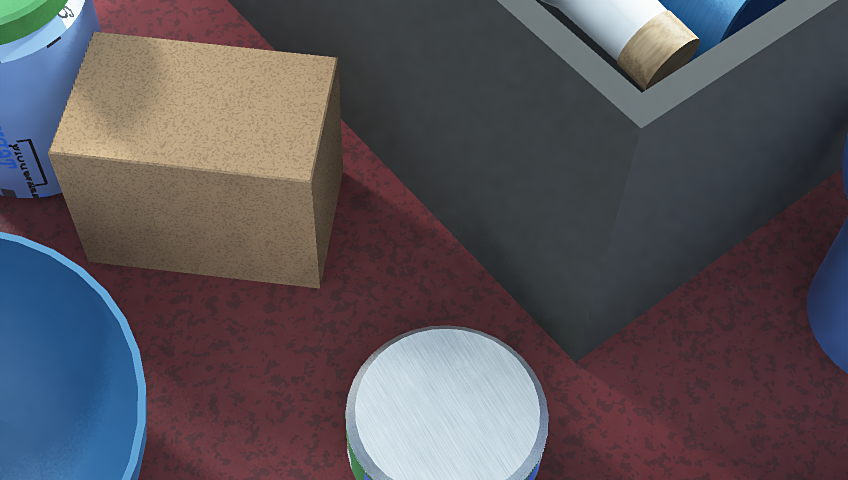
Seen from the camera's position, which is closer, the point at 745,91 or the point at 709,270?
the point at 745,91

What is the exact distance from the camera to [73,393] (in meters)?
0.519

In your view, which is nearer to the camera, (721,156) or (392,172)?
(721,156)

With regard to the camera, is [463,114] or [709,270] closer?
[463,114]

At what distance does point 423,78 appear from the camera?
52.6 centimetres

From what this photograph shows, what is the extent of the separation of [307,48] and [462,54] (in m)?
0.152

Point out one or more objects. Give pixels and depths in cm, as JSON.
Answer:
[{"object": "can", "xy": [446, 410], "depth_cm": 49.8}]

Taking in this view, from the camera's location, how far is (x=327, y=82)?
1.740ft

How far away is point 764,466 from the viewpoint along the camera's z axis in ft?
1.726

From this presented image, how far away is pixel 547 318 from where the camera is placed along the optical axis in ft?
1.810

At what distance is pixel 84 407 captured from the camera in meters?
0.515

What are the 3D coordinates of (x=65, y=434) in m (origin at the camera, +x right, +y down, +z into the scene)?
(-0.155, 0.084, 0.517)

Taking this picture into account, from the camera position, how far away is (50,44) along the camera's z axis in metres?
0.519

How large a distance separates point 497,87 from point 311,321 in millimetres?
153

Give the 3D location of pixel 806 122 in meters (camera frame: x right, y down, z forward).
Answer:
(0.168, -0.052, 0.528)

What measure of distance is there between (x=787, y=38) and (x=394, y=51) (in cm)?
17.5

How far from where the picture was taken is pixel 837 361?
21.79 inches

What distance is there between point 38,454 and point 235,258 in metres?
0.122
